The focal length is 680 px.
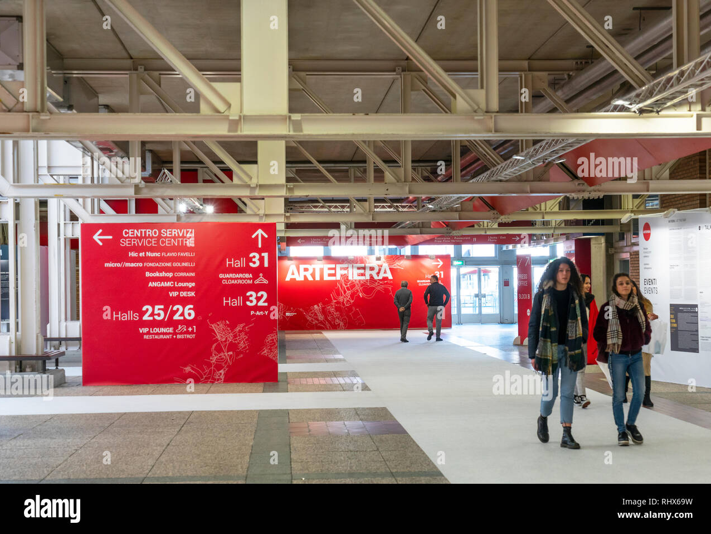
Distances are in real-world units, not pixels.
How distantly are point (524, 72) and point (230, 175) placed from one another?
29.6 feet

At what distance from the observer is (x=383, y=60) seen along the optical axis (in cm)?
982

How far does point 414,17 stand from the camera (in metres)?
8.33

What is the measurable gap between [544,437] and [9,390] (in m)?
7.71

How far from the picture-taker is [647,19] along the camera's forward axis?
829cm

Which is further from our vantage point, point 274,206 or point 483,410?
point 274,206

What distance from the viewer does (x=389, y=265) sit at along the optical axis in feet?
75.4

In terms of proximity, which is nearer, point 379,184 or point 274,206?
point 379,184

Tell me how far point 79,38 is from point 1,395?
502 cm

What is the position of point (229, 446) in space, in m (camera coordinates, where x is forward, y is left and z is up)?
(6.36, 1.18, -1.68)

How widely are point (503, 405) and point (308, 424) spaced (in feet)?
8.27

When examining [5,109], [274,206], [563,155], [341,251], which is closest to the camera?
[5,109]

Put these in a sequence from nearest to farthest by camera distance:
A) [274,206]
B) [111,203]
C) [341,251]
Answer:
[274,206]
[111,203]
[341,251]

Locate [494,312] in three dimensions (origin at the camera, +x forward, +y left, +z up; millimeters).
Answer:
(27087, -5558, -1827)

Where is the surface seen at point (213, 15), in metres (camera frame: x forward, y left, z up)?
(8.23, 1.72, 3.05)

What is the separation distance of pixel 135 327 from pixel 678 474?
25.7 feet

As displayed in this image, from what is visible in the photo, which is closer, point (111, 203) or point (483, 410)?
point (483, 410)

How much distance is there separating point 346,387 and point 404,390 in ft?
3.08

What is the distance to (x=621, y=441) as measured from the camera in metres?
6.20

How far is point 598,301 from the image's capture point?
15.8 m

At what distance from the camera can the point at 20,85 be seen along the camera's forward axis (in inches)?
249

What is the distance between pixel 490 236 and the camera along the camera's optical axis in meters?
21.0

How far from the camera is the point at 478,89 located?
6.12 meters
